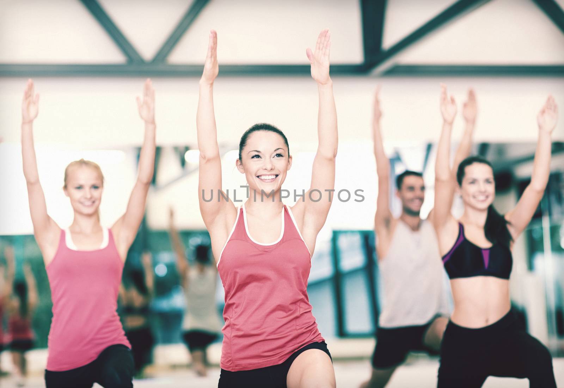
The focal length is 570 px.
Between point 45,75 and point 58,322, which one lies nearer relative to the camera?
point 58,322

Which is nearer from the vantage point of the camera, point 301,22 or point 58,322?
point 58,322

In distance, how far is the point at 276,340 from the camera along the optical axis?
2.53 m

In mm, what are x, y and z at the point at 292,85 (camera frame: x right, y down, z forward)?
(92, -919, 4832)

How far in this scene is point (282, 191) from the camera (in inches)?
183

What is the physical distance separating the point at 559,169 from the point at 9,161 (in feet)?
15.1

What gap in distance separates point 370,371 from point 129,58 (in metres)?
3.19

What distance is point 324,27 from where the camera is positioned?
16.1 ft

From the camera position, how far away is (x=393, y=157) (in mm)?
4746

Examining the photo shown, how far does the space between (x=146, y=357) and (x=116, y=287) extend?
1209 mm

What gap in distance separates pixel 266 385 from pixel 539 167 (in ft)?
7.96

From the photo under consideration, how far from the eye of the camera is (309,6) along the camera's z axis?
4.94 metres

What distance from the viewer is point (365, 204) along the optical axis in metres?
4.66

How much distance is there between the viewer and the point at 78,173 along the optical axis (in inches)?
140

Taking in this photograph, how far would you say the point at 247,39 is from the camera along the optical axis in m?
4.84

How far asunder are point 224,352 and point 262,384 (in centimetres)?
24

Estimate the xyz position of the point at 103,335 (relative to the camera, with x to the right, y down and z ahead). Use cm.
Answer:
(-104, 82, 330)

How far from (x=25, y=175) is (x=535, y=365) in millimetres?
3213

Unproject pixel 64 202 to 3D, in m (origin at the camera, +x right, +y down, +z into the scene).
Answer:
(-1.68, 0.07, 4.39)

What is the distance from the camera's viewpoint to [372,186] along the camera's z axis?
4703mm

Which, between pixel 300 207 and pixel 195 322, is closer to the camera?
pixel 300 207
